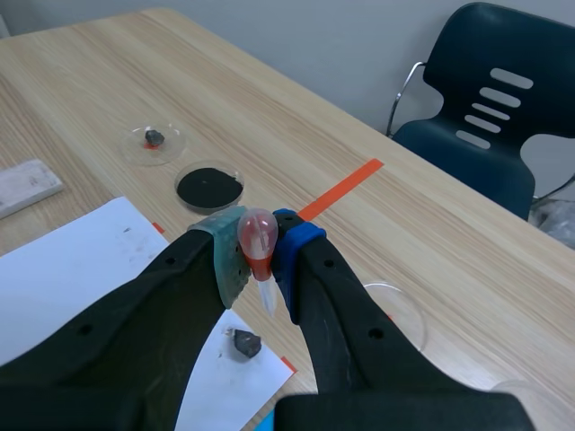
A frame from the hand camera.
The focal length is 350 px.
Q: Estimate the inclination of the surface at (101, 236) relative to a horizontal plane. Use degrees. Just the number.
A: 1
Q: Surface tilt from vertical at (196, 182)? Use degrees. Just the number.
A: 87
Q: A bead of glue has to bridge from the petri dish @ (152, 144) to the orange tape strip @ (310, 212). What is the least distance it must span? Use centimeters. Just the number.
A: 20
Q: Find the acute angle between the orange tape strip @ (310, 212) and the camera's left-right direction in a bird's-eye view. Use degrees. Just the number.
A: 45
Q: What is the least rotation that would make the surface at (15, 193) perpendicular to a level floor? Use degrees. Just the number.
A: 88
